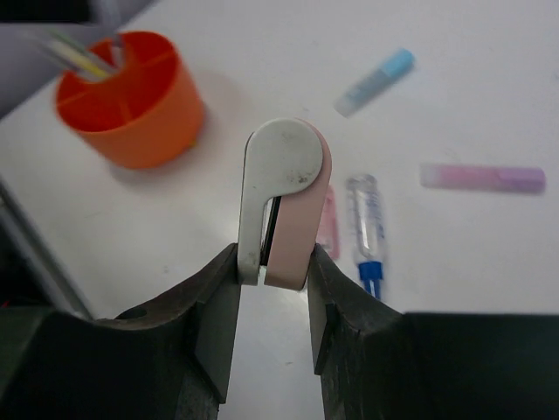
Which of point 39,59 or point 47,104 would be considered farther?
point 39,59

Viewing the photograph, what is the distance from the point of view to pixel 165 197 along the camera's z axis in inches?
16.01

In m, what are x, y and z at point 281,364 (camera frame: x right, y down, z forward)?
(-0.005, 0.144, 0.313)

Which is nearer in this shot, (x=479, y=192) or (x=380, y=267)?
(x=380, y=267)

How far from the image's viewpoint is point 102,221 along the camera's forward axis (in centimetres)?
40.7

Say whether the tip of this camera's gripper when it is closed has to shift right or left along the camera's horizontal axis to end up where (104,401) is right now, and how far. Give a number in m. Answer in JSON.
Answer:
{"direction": "left", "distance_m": 0.020}

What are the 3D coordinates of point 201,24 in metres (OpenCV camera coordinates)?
(-0.133, -0.282, 0.527)

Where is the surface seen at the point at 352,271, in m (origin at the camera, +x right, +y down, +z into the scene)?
(0.064, 0.063, 0.336)

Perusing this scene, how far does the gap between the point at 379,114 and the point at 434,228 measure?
0.499ft

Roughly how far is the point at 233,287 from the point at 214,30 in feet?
1.620

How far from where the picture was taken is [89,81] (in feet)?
1.113

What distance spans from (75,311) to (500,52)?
57.9 cm

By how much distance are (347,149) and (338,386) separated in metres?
0.348

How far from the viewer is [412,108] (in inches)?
15.91

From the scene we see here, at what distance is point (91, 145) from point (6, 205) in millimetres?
185

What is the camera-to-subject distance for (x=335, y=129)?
409 mm

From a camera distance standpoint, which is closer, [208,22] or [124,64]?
[124,64]

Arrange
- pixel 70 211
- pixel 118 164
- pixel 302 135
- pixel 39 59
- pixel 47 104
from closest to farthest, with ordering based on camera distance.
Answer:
pixel 302 135 → pixel 118 164 → pixel 70 211 → pixel 47 104 → pixel 39 59

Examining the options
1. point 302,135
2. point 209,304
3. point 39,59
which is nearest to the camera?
point 209,304

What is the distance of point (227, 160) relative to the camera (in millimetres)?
415

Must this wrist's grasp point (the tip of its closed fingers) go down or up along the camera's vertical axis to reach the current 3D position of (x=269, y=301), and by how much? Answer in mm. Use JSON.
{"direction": "down", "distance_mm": 73}

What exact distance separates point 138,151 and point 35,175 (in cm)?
19.3

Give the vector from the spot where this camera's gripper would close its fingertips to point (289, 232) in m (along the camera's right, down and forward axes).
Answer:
(0.007, -0.010, -0.019)

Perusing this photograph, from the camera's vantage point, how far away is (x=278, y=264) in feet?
0.438

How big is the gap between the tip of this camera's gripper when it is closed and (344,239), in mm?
210

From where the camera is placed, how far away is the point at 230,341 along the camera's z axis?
0.417ft

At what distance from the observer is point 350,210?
355 mm
